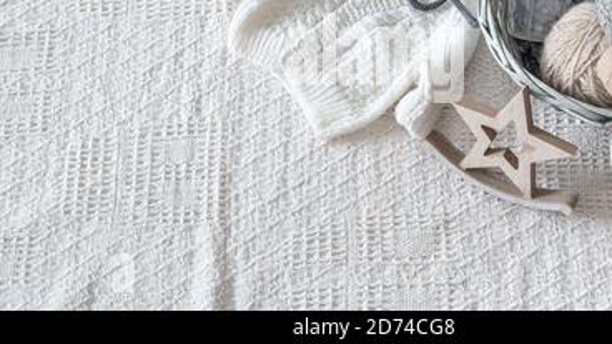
the knitted sweater sleeve at (441, 70) depth estimate: 175 centimetres
viewer distance to the cream yarn ball at (576, 55): 163 centimetres
the point at (356, 261) range from camera: 169 centimetres
measured depth of the point at (562, 231): 170 centimetres
camera depth of the point at (401, 130): 176 centimetres
